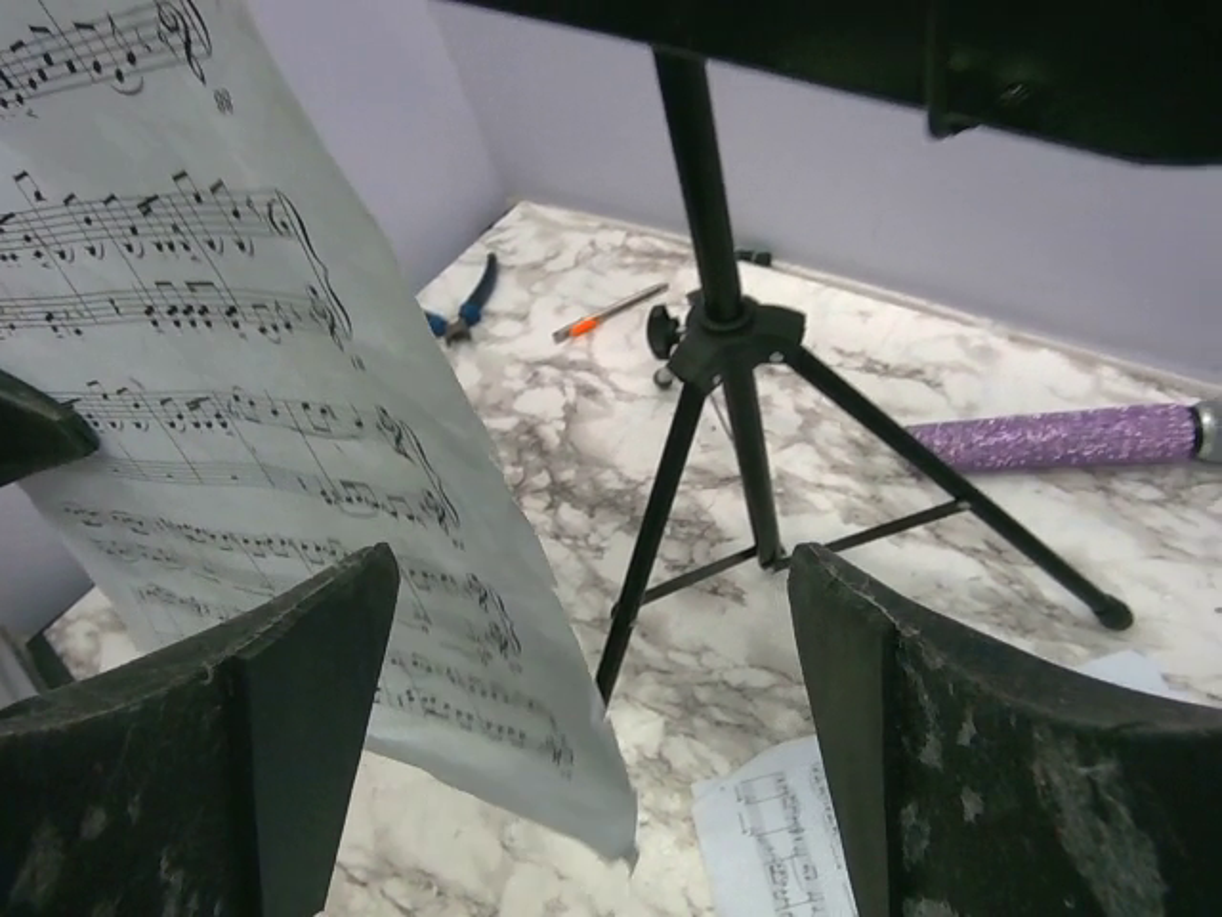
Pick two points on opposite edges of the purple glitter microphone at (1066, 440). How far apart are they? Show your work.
Actual span ≈ 3.8 cm
Edge pixels: (1065, 413), (1068, 466)
Apparent span = sqrt((1068 - 1065)^2 + (466 - 413)^2) = 53 px
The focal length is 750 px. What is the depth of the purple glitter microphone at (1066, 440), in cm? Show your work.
Depth = focal length * actual span / apparent span = 750 * 3.8 / 53 = 53.8 cm
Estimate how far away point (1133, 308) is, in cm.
56.9
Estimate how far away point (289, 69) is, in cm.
73.1
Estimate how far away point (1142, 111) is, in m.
0.118
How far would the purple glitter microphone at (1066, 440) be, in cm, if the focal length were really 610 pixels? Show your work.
Depth = focal length * actual span / apparent span = 610 * 3.8 / 53 = 43.7 cm
